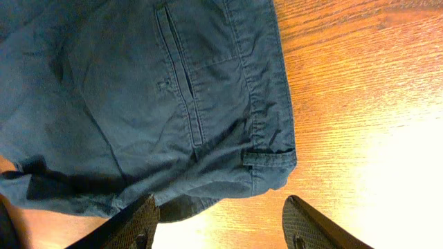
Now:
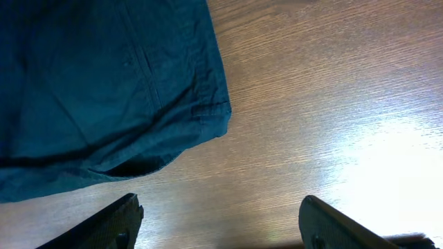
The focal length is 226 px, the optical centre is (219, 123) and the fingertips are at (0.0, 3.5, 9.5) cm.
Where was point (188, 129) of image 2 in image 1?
[235, 178]
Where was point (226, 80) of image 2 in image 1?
[293, 120]
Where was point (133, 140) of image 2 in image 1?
[168, 184]
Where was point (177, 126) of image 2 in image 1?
[221, 174]
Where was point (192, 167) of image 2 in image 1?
[233, 214]
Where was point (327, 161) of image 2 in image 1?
out of view
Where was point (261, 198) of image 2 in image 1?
out of view
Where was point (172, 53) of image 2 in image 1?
[219, 74]
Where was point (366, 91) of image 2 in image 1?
out of view
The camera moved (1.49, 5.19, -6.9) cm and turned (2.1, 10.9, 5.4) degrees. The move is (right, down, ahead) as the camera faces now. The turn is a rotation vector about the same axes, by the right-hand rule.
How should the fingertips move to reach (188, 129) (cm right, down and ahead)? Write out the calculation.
Same point in image 1: (235, 178)
Lens distortion: small
Without the rotation = (235, 178) rotated by (-2.1, -10.9, -5.4) degrees = (197, 187)
Disparity in y = 187 - 129 = 58 px
Pixels from centre = 187 - 123 = 64 px
Depth = (focal length × move down - pixels from centre × move ahead) / disparity = (226 × 5.19 - 64 × (-6.9)) / 58 = (1172.94 - (-441.6)) / 58 = 1614.54 / 58 = 27.8 cm
Right of the camera = (x - centre x) × depth / focal length = (188 - 219) × 27.8 / 226 = -3.8 cm
Down from the camera = (y - centre y) × depth / focal length = (129 - 123) × 27.8 / 226 = 0.7 cm
From the fingertips = (right, down, depth) - fingertips = (-3.8, 0.7, 27.8) - (0.0, 3.5, 9.5) = (-3.8, -2.8, 18.3) cm
Would the fingertips close on that exact spot? no
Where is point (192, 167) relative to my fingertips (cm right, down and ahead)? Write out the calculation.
Same point in image 1: (233, 214)
Lens distortion: small
Without the rotation = (233, 214) rotated by (-2.1, -10.9, -5.4) degrees = (199, 224)
Disparity in y = 224 - 167 = 57 px
Pixels from centre = 224 - 123 = 101 px
Depth = (focal length × move down - pixels from centre × move ahead) / disparity = (226 × 5.19 - 101 × (-6.9)) / 57 = (1172.94 - (-696.9)) / 57 = 1869.84 / 57 = 32.8 cm
Right of the camera = (x - centre x) × depth / focal length = (192 - 219) × 32.8 / 226 = -3.9 cm
Down from the camera = (y - centre y) × depth / focal length = (167 - 123) × 32.8 / 226 = 6.4 cm
From the fingertips = (right, down, depth) - fingertips = (-3.9, 6.4, 32.8) - (0.0, 3.5, 9.5) = (-3.9, 2.9, 23.3) cm
Would the fingertips close on that exact spot? no
